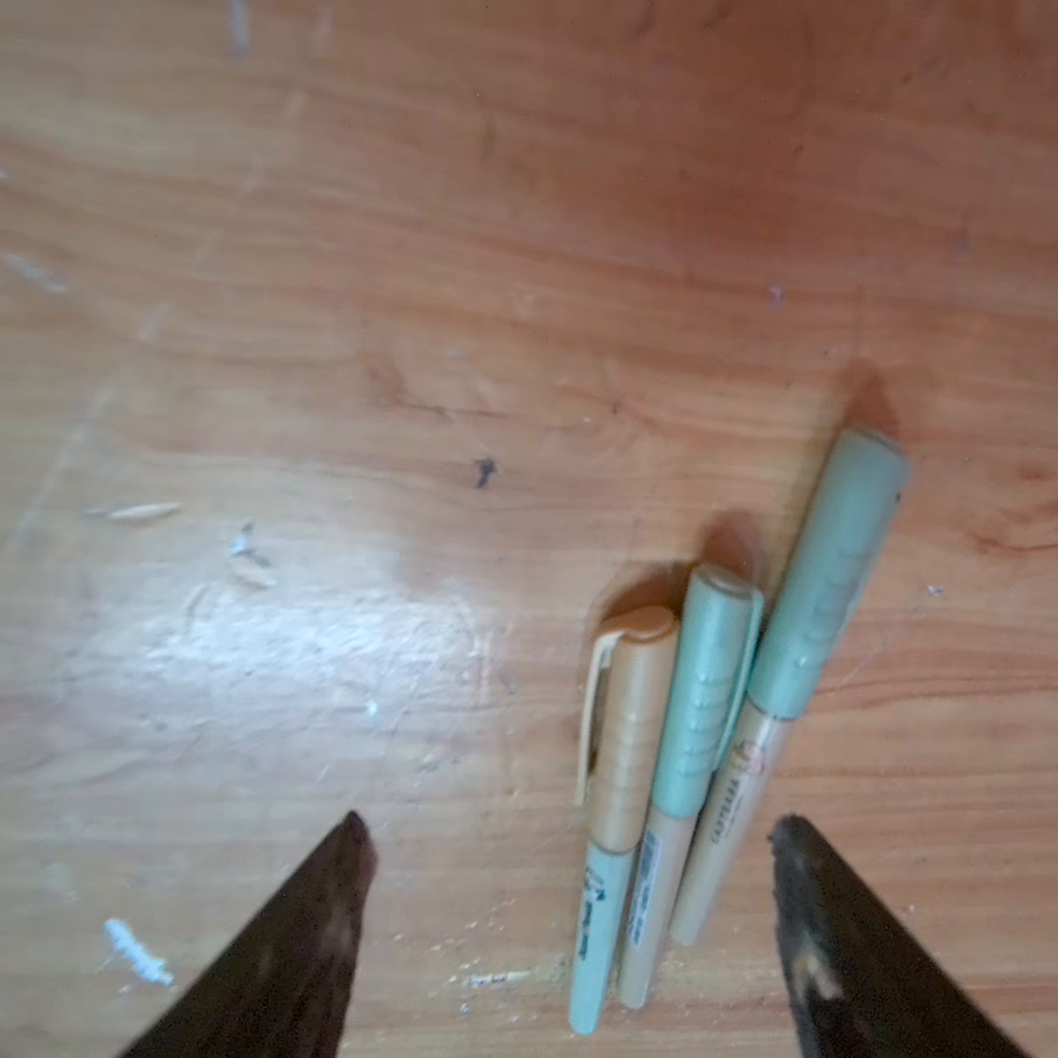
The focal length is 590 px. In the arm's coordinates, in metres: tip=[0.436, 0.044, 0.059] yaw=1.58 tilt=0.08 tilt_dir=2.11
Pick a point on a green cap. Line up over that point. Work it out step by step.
Green cap: at (864, 479)
Where the gripper would land: (553, 675)
Offset right in the image: about 0.054 m
Offset up in the image: about 0.047 m
Image right, in the arm's axes = (cos(yaw), sin(yaw)) = (cos(1.58), sin(1.58)) = (-0.009, 1.000)
Image up, in the arm's axes = (-sin(yaw), cos(yaw)) = (-1.000, -0.009)
Move = offset right * image right + offset up * image up = 0.054 * (-0.009, 1.000) + 0.047 * (-1.000, -0.009) = (-0.047, 0.054) m
Goal = tip + move = (0.436, 0.044) + (-0.047, 0.054) = (0.389, 0.098) m
Length of the move = sqrt((-0.047)^2 + 0.054^2) = 0.072 m
Lined up before the move (within 0.02 m)? 0.072 >= 0.02, so no
